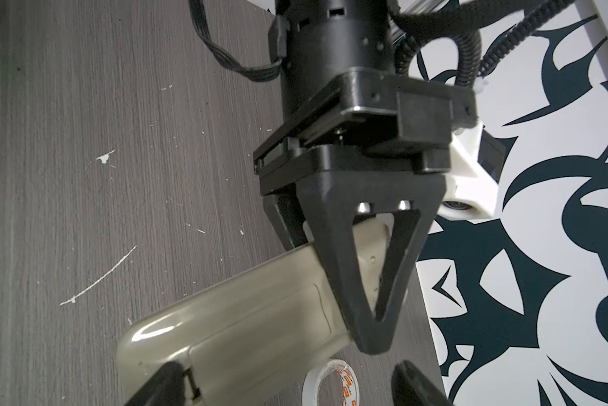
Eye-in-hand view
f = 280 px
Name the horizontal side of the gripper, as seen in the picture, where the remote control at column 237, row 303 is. left
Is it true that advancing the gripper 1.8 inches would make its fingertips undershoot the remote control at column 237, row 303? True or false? false
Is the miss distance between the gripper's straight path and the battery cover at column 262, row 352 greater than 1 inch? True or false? false
